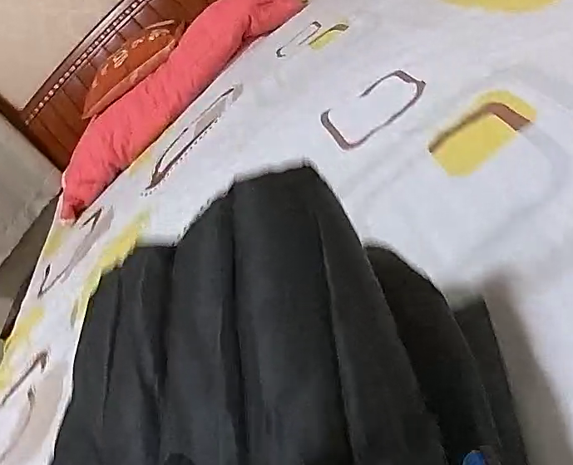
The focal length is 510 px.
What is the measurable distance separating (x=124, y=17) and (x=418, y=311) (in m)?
1.743

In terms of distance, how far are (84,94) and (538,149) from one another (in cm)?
172.2

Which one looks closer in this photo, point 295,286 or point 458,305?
point 295,286

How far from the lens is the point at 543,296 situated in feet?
0.722

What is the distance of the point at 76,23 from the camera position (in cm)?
163.0

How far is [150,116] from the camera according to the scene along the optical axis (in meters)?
1.298

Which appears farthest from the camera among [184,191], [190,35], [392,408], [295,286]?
[190,35]

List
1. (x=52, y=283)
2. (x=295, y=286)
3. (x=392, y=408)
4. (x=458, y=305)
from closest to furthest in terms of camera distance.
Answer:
(x=392, y=408) → (x=295, y=286) → (x=458, y=305) → (x=52, y=283)

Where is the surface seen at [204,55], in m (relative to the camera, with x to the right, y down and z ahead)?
(-0.210, -0.454, 1.233)

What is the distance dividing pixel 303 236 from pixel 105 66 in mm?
1440

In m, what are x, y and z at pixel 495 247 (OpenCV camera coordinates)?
(0.113, 0.005, 0.263)

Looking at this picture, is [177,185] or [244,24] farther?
[244,24]

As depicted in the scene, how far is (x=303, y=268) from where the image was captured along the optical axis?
186 mm

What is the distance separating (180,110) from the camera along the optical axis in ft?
4.170

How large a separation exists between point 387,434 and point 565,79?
0.303m

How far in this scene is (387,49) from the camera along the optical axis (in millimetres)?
584

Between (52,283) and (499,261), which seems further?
(52,283)

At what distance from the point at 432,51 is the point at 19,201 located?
70.12 inches

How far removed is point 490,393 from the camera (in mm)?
202

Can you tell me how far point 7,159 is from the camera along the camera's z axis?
1.709 meters

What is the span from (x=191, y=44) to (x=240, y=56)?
15.3 cm

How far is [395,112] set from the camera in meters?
0.453

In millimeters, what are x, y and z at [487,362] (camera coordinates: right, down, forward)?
(92, 58, 217)
